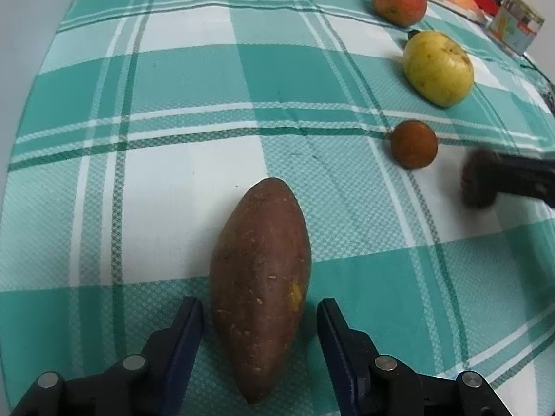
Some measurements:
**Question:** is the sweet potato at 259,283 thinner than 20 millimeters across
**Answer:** nope

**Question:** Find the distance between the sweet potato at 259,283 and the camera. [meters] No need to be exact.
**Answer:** The sweet potato at 259,283 sits about 0.10 meters away.

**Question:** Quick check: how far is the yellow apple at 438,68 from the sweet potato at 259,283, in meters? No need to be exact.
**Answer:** They're about 0.21 meters apart.

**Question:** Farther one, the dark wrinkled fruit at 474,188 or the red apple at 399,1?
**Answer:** The red apple is deeper.

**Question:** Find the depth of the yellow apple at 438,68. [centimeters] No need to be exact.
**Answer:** Roughly 18 centimeters.

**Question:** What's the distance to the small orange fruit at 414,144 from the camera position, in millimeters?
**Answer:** Approximately 160 millimeters.

